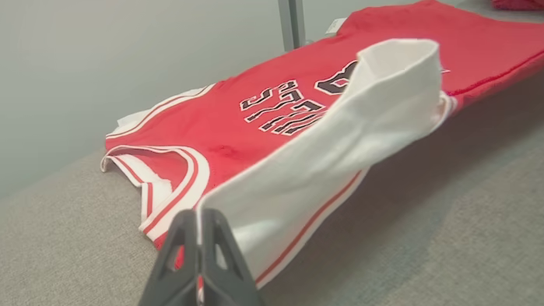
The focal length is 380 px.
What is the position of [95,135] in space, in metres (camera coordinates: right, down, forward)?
(-0.325, -0.036, 0.670)

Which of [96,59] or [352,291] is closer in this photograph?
[352,291]

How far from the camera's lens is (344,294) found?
0.196m

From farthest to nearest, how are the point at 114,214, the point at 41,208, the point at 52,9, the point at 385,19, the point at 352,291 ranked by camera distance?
the point at 52,9 > the point at 385,19 > the point at 41,208 > the point at 114,214 > the point at 352,291

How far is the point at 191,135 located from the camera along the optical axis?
0.352 metres

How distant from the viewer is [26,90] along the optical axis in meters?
0.574

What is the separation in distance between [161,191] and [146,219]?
0.029 metres

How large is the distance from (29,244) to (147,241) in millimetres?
105

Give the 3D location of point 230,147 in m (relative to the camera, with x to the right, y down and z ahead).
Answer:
(-0.034, -0.005, 0.317)

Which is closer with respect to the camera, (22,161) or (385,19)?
(385,19)

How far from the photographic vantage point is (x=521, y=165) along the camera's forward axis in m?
0.260

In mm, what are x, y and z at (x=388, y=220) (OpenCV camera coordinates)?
(67, 40, 233)

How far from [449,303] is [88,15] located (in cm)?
63.3

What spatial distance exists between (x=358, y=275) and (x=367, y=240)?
0.083 ft

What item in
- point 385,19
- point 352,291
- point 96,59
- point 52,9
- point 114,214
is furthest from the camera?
point 96,59

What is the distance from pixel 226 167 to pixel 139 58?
472 millimetres

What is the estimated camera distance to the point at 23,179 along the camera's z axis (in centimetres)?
61.3

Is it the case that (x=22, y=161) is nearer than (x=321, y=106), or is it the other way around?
(x=321, y=106)

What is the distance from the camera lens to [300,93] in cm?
38.1

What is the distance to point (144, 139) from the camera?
1.216 ft

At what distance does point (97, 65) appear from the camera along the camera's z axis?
0.634 meters

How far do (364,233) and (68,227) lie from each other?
8.37 inches

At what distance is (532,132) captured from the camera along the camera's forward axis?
28.4cm
